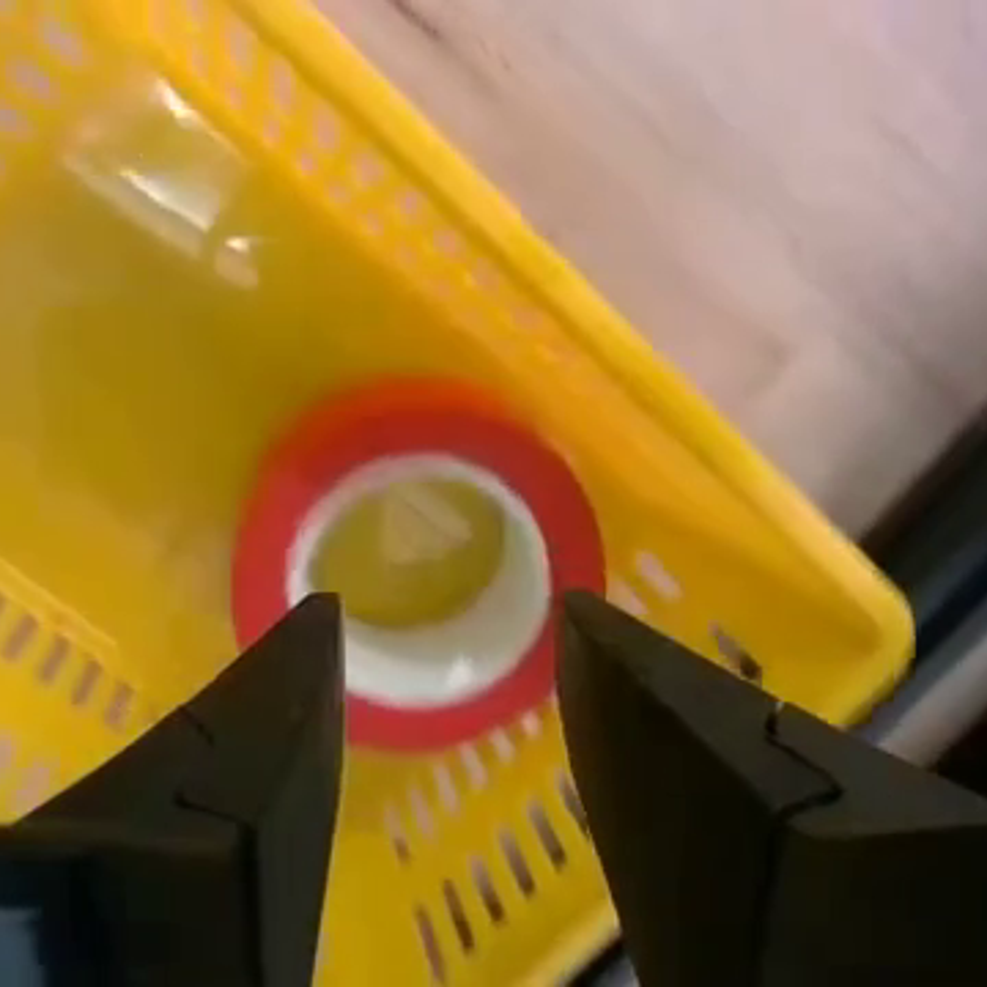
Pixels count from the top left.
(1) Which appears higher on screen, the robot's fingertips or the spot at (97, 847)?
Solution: the robot's fingertips
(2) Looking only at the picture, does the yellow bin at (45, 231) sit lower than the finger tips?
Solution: no
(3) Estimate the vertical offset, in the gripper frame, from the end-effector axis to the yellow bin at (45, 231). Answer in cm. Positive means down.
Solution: -4.4
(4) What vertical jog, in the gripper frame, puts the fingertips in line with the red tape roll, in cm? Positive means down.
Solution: -1.6
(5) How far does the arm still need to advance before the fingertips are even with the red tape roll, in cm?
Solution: 4.2
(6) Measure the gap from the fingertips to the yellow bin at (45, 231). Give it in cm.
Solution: 9.9
